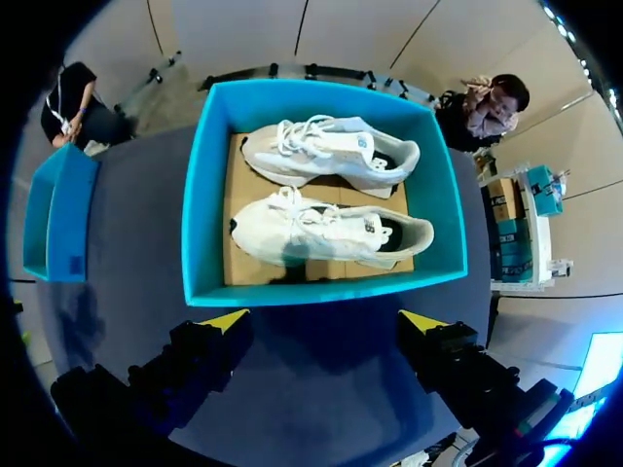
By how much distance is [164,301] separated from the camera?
275 millimetres

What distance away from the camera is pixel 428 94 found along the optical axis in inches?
61.01

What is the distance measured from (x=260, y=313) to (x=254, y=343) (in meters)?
0.058

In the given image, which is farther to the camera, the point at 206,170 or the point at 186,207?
the point at 206,170

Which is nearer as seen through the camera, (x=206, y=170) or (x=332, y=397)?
(x=206, y=170)

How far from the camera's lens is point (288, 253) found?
260 millimetres

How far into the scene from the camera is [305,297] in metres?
0.200

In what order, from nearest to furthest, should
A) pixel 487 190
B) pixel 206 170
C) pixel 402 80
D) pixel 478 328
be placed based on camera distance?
1. pixel 206 170
2. pixel 478 328
3. pixel 487 190
4. pixel 402 80

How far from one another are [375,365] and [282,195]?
14.07 inches

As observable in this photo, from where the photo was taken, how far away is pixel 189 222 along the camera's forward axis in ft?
0.600

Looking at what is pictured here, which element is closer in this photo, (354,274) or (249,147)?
(249,147)

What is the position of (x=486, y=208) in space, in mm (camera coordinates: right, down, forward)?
(1146, -219, 1121)

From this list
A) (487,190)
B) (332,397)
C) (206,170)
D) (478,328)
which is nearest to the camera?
(206,170)

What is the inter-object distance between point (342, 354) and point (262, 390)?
17.0 cm

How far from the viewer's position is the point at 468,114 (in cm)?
76.7

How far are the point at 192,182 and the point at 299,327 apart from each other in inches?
10.85

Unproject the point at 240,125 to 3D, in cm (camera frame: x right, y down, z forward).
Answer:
(-15.6, -21.0, 31.4)

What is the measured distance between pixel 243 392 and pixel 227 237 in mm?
293

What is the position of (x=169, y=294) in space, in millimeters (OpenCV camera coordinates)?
(-279, 99, 280)

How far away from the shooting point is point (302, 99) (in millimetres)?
268

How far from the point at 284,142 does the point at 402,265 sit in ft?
0.982

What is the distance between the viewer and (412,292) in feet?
1.253

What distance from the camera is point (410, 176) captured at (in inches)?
14.83
